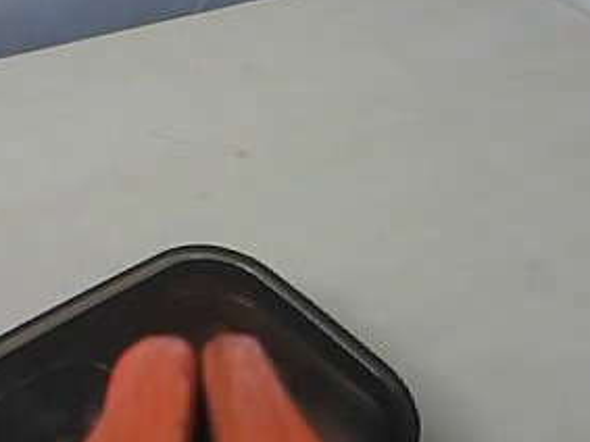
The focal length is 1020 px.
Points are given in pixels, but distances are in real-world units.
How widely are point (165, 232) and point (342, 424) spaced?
19.8cm

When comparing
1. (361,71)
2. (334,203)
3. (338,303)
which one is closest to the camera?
(338,303)

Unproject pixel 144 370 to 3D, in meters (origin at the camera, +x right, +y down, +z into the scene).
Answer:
(-0.016, 0.015, 0.106)

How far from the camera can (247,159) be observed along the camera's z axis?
708 mm

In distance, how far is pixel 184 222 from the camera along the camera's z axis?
643 millimetres

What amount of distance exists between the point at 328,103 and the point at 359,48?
0.321ft

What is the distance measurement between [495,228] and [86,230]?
0.273 m

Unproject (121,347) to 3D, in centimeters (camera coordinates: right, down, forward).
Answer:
(-8.4, 6.1, 49.5)

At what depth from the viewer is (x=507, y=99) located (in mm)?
842

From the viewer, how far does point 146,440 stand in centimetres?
9.2

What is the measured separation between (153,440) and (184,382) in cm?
1.2

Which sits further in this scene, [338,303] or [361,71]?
[361,71]

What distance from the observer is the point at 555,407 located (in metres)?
0.588

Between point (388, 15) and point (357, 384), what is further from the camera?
point (388, 15)

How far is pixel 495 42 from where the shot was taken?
3.005 feet

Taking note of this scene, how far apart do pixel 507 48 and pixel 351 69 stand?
0.535 ft

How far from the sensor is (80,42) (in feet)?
2.561

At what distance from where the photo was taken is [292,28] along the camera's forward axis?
2.837 feet

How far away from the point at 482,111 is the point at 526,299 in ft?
0.697

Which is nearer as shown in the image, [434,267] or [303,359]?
[303,359]

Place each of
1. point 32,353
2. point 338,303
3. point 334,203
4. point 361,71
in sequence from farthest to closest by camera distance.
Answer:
point 361,71, point 334,203, point 338,303, point 32,353

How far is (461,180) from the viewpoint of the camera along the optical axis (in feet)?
2.429

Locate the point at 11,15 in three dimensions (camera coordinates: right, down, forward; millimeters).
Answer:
(-221, -160, 776)
